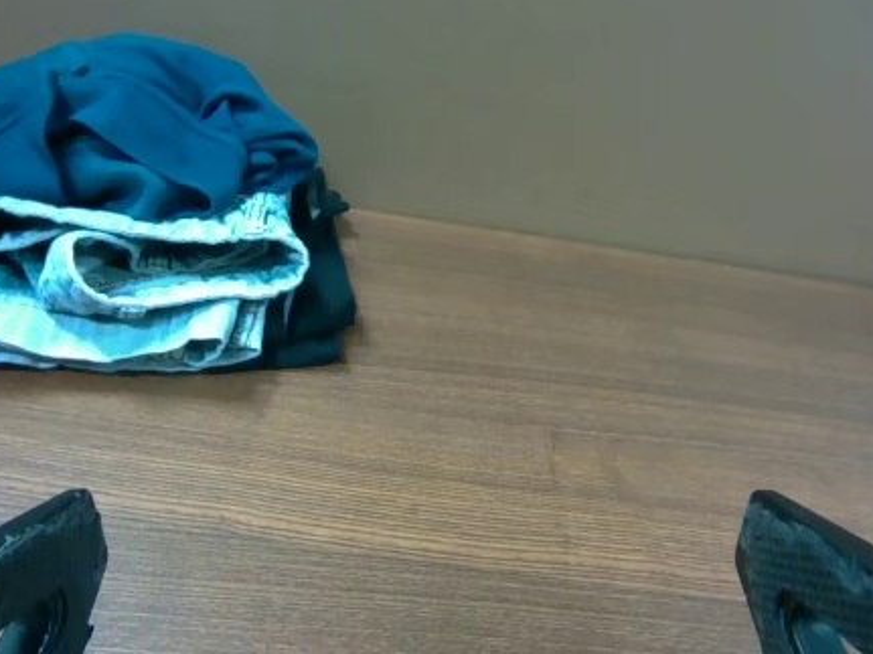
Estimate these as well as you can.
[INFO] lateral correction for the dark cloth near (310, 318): Left
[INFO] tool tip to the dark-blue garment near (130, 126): 38 centimeters
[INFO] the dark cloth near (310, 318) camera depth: 41 centimeters
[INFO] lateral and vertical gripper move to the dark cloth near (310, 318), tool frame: Left by 7 centimeters / down by 13 centimeters
